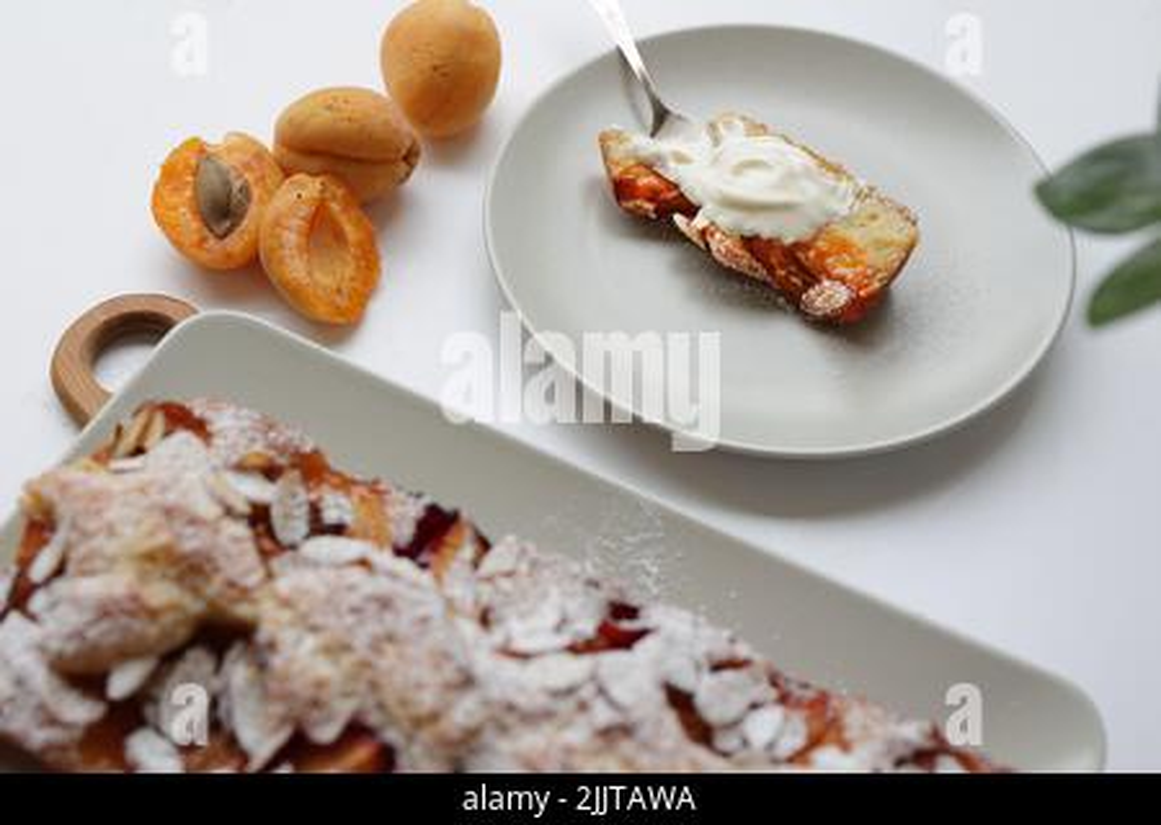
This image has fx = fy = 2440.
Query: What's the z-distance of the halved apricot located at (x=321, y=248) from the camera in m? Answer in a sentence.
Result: The halved apricot located at (x=321, y=248) sits about 0.847 m away.
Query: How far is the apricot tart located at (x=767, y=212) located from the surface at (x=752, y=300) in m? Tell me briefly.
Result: About 0.031 m.
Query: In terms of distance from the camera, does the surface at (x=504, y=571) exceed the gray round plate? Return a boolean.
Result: false
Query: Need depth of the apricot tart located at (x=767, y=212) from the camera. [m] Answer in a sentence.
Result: It's roughly 0.835 m from the lens.
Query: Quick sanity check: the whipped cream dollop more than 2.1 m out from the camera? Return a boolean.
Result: false
